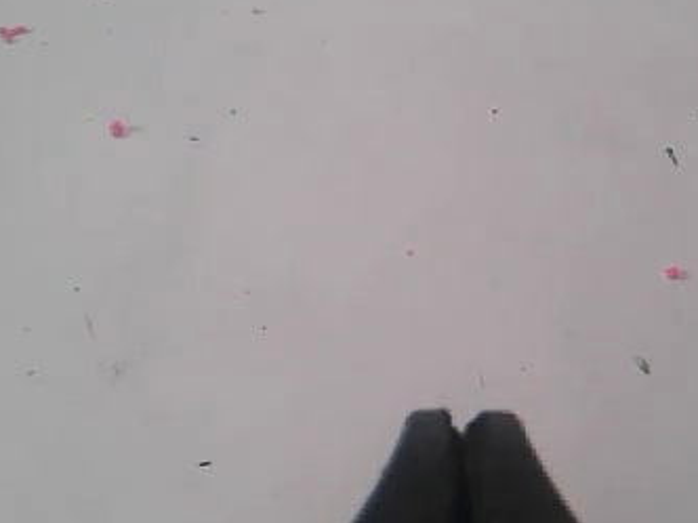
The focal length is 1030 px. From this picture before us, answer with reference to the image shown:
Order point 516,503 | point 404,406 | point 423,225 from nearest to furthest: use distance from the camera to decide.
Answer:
point 516,503, point 404,406, point 423,225

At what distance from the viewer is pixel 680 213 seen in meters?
0.28

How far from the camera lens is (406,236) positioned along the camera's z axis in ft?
0.92

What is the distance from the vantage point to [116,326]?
0.27m

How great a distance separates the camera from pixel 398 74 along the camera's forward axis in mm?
324

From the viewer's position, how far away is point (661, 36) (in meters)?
0.33

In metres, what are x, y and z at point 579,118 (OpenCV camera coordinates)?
(0.070, -0.043, 0.308)

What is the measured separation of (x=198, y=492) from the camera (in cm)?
23.6

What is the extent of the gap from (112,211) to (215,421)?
0.246 ft

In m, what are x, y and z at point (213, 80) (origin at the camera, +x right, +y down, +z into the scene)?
(-0.042, -0.056, 0.325)

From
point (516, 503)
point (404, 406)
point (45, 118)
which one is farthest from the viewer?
point (45, 118)

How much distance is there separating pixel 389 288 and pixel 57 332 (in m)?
0.08

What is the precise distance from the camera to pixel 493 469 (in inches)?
3.92

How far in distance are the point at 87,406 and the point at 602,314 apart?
0.13 metres

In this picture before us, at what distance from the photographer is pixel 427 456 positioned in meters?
0.10

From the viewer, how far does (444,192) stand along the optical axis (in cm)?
29.0

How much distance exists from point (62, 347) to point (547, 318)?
120 mm

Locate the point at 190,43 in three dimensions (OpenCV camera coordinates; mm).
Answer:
(-51, -71, 338)

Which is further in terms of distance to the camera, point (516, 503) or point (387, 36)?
point (387, 36)

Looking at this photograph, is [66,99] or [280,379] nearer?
[280,379]

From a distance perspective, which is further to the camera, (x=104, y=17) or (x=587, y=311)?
(x=104, y=17)

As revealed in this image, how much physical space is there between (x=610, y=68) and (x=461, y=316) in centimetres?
11.1

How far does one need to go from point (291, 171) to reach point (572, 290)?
0.09m
